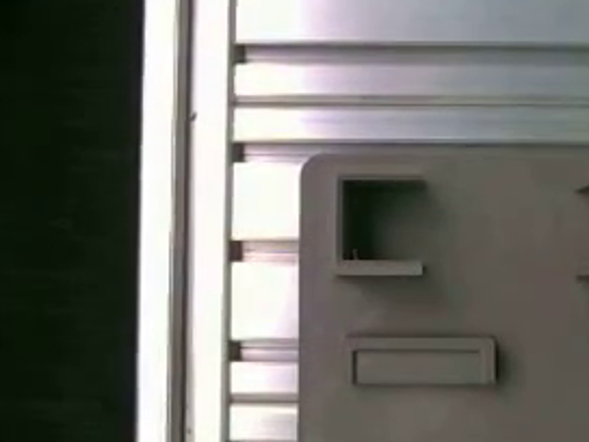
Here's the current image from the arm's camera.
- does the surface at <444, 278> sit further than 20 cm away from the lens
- Yep.
